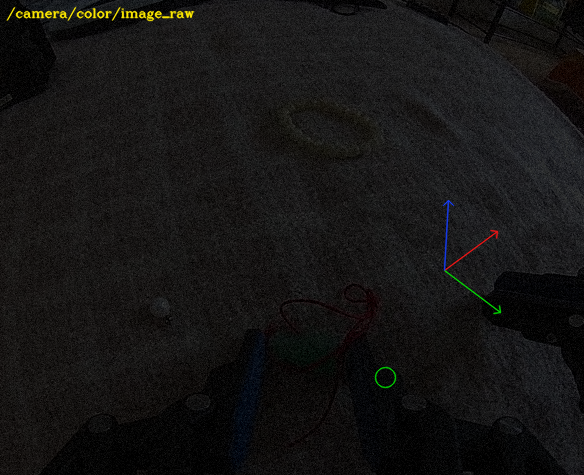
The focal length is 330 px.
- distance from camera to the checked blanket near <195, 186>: 163 mm.
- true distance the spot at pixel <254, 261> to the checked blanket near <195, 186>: 54 mm.
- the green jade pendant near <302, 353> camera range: 118 mm.
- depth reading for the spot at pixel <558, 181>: 202 mm.
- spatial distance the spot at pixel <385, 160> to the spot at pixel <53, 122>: 240 mm.
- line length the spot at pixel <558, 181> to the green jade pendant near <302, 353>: 248 mm.
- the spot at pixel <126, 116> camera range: 194 mm.
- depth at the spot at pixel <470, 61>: 294 mm.
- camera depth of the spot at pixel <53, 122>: 191 mm.
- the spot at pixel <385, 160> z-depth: 184 mm.
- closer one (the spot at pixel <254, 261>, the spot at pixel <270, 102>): The spot at pixel <254, 261>.
